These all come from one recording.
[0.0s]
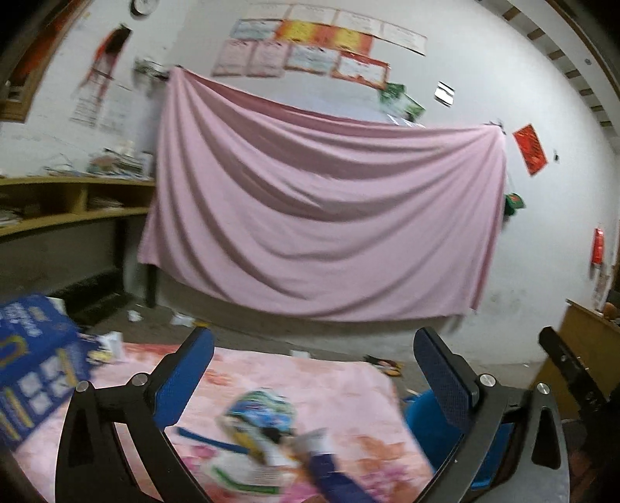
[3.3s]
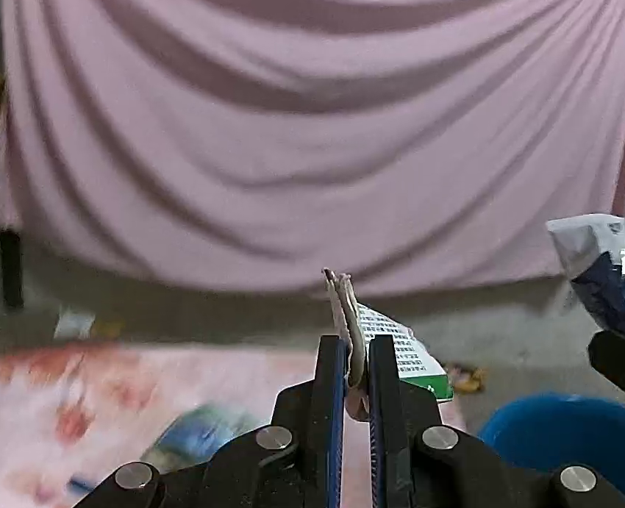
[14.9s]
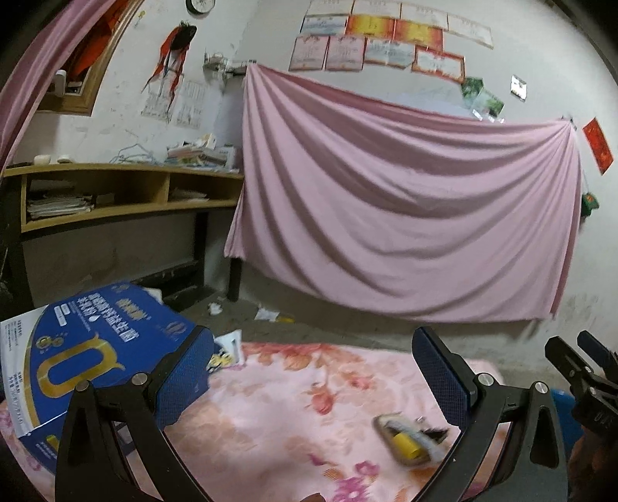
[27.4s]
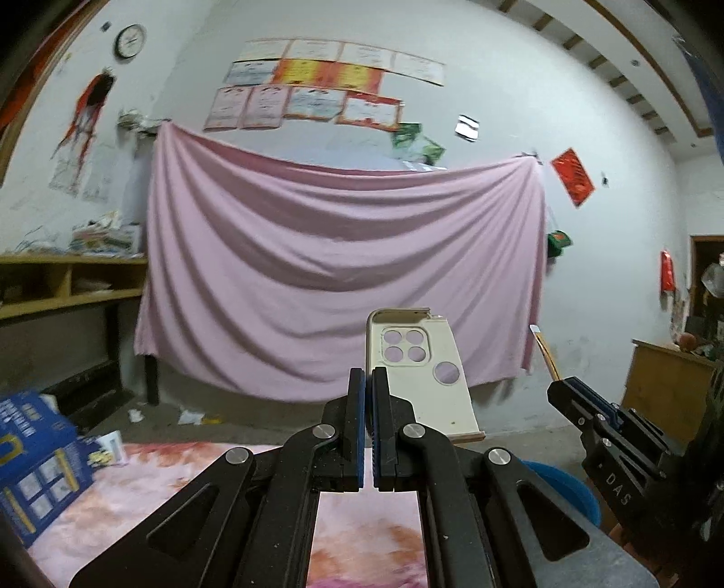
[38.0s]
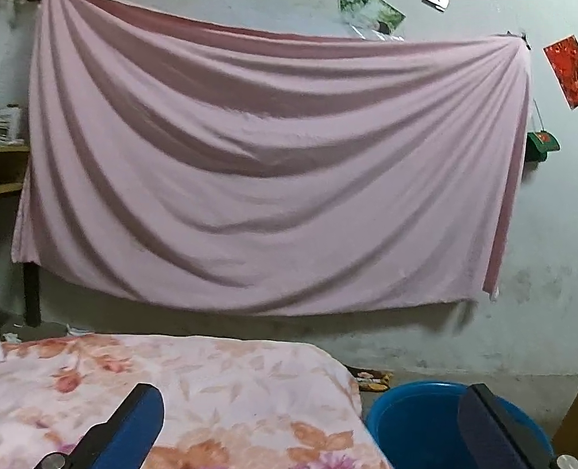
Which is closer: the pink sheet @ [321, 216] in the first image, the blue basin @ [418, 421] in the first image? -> blue basin
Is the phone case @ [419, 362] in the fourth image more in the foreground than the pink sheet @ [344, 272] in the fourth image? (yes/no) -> Yes.
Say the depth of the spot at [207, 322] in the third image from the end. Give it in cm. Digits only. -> 103.8
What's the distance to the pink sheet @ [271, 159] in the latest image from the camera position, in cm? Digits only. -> 108.5
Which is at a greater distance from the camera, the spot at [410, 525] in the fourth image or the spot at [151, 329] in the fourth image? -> spot at [151, 329] in the fourth image
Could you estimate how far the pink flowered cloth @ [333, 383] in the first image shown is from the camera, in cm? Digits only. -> 31.3
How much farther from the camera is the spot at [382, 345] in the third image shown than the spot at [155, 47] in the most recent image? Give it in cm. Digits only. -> 14.7
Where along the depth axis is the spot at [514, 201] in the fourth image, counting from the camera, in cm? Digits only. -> 110.4
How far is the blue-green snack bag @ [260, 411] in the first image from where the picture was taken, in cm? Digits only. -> 22.5
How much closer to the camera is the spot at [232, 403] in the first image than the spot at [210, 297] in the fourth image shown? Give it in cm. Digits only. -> 69.6
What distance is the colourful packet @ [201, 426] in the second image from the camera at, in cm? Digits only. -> 28.8
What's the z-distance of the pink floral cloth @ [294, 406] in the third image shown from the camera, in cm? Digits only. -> 19.7
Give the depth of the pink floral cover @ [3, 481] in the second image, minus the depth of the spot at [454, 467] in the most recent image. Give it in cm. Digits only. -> -24.0
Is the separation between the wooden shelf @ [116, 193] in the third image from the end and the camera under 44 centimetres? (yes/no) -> No.
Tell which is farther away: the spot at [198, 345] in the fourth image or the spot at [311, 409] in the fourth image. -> spot at [311, 409] in the fourth image
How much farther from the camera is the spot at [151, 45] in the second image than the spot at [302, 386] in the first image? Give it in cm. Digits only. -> 64.7
